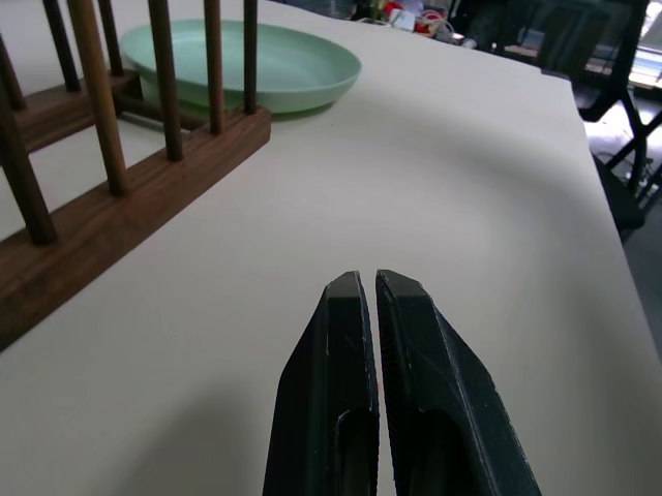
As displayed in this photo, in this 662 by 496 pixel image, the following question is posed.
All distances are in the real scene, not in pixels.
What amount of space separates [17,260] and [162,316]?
54mm

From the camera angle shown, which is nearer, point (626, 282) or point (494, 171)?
point (626, 282)

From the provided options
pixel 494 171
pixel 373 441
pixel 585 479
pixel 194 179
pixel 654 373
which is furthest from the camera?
pixel 494 171

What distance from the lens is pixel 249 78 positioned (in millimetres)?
253

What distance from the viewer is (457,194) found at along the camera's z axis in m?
0.26

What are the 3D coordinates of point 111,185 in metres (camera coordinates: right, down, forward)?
(-0.096, -0.028, 0.176)

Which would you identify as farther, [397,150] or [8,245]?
[397,150]

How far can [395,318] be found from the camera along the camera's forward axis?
0.248 feet

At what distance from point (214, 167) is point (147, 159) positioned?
0.04 meters

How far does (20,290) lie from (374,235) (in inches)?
5.98

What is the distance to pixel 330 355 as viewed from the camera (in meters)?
0.07

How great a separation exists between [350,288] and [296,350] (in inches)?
0.77

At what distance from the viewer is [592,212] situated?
0.27m

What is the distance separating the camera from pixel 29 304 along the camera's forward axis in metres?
0.14

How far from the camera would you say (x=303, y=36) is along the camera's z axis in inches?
16.19

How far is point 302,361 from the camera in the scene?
71 millimetres

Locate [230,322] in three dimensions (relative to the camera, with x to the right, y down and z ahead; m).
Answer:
(-0.039, 0.028, 0.157)

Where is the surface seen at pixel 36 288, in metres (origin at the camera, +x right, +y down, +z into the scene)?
(-0.104, 0.014, 0.142)

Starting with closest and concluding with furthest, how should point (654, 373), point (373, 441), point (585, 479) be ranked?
point (373, 441) < point (585, 479) < point (654, 373)

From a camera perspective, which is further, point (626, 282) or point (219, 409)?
point (626, 282)

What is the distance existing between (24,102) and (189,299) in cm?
17.3

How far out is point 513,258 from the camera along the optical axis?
0.22m

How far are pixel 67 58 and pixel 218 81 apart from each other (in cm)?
11.0
